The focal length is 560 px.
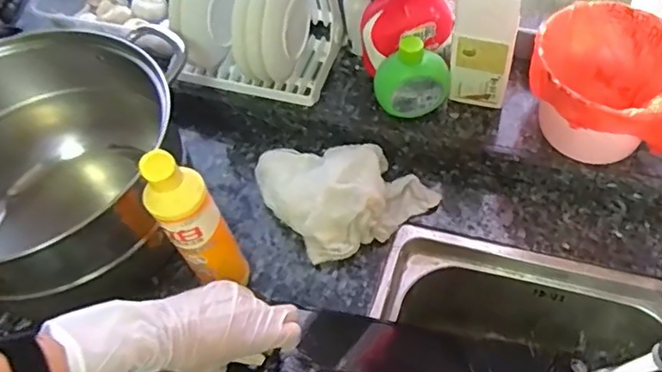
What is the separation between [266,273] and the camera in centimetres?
71.4

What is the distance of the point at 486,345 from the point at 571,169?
0.262m

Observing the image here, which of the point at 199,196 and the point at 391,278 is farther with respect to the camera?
the point at 391,278

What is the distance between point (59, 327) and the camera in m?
0.458

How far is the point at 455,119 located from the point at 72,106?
496 mm

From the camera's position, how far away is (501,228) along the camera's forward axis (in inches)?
27.54

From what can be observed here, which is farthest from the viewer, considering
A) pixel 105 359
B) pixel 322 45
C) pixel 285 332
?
pixel 322 45

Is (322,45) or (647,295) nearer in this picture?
(647,295)

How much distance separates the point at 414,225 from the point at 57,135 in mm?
476

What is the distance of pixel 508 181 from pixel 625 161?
0.502ft

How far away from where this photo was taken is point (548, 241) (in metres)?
0.681

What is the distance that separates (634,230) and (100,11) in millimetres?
809

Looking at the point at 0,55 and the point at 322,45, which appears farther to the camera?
the point at 322,45

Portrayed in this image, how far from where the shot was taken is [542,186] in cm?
72.0

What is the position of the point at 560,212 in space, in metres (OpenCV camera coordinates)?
(0.302, 0.036, 0.702)

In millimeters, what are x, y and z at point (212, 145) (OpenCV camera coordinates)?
(-161, -60, 856)

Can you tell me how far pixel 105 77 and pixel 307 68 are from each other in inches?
9.70

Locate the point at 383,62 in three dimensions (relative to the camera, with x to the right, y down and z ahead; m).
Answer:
(0.069, -0.158, 0.712)

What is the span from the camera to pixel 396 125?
0.754 metres

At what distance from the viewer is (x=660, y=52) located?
2.064 ft

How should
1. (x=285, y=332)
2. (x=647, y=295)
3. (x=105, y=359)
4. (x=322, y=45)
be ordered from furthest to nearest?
(x=322, y=45), (x=647, y=295), (x=285, y=332), (x=105, y=359)

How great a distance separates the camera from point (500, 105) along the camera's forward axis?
73.3cm

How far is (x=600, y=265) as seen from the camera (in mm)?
654
